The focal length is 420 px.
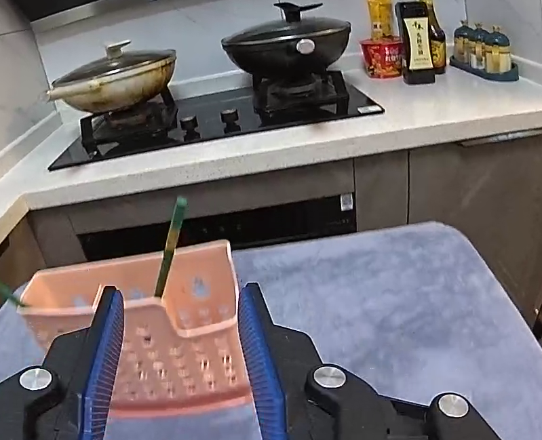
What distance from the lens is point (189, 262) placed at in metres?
0.357

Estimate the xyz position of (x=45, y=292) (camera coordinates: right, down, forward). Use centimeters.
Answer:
(-20.8, 7.2, 35.0)

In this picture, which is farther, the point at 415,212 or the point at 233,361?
the point at 415,212

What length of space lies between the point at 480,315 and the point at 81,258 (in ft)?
2.596

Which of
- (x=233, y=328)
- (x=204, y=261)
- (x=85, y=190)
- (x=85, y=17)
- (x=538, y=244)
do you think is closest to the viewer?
(x=233, y=328)

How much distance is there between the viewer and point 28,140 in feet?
3.352

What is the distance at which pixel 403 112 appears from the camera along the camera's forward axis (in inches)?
33.94

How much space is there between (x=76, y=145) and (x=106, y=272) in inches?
29.29

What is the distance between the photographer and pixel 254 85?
43.90 inches

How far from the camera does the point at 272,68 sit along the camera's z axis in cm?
91.3

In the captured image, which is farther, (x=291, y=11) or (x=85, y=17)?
(x=85, y=17)

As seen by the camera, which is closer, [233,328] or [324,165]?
[233,328]

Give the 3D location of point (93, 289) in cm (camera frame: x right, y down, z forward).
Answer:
(-16.1, 6.6, 36.1)

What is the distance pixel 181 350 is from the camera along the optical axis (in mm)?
327

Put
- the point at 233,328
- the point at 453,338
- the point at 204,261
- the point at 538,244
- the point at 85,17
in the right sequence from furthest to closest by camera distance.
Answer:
the point at 85,17 > the point at 538,244 > the point at 453,338 > the point at 204,261 > the point at 233,328

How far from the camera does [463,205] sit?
34.82 inches

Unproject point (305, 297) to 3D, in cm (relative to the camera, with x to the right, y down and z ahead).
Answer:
(4.3, 9.1, 49.6)

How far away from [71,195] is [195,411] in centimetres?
57.2

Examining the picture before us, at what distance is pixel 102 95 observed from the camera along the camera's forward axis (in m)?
0.848

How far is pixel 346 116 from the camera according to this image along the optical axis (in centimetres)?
86.4

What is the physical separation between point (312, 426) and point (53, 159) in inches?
40.36

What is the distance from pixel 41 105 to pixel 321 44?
0.875 m

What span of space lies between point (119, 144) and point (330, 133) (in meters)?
0.494
